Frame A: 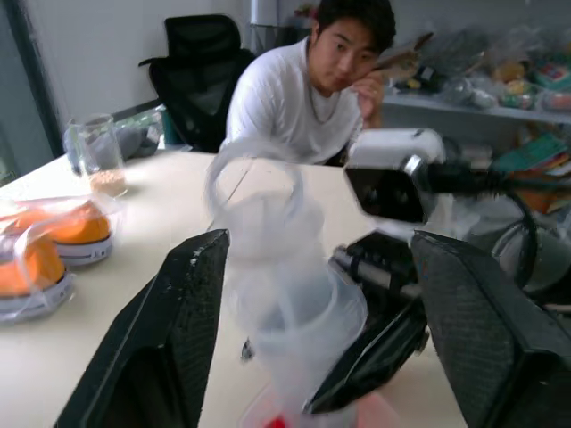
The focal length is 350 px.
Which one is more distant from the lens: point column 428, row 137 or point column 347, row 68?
point column 347, row 68

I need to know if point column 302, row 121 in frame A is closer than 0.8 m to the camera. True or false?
false

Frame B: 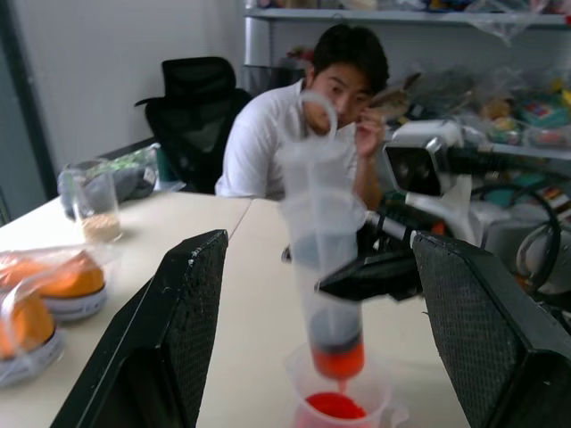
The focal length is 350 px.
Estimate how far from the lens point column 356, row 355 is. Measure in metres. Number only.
0.24

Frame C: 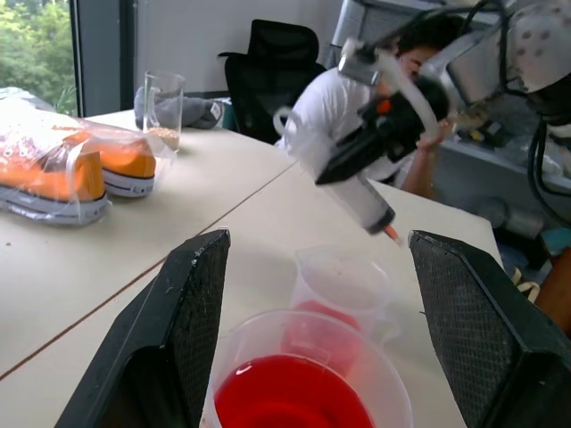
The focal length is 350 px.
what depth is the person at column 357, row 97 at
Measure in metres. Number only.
0.94

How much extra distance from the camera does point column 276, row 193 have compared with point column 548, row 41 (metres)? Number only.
0.30

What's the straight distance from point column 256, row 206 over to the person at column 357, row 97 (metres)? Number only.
0.57

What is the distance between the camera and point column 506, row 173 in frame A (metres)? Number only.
0.16

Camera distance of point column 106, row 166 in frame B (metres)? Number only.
0.55

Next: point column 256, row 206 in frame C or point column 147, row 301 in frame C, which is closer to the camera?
point column 147, row 301 in frame C

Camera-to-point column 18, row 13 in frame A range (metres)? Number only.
0.84

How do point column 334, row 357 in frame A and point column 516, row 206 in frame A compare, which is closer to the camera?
point column 334, row 357 in frame A

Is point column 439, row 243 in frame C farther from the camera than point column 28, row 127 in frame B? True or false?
false

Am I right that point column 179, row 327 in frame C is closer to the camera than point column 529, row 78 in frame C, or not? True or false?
true

